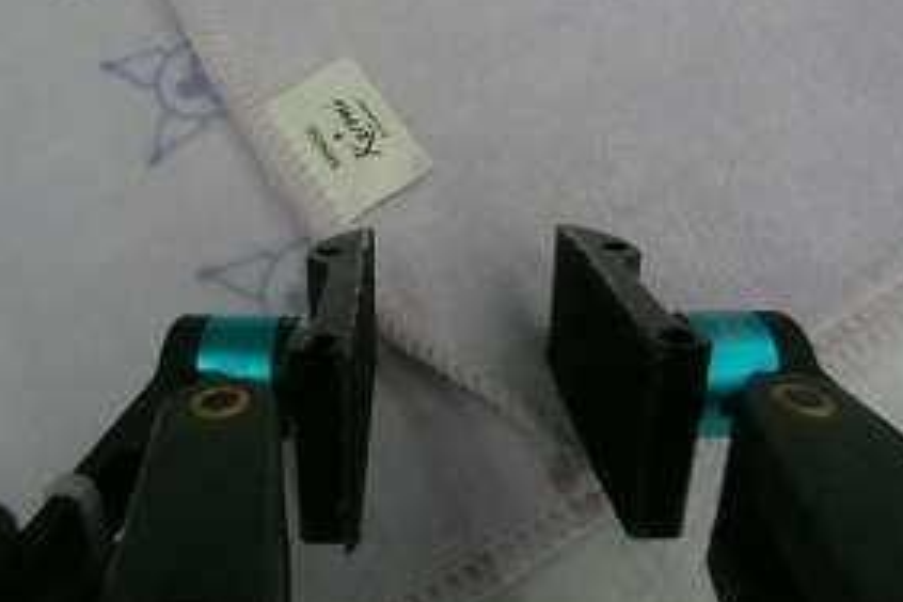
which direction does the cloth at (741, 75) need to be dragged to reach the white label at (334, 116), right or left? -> left
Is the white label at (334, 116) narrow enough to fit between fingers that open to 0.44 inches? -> No
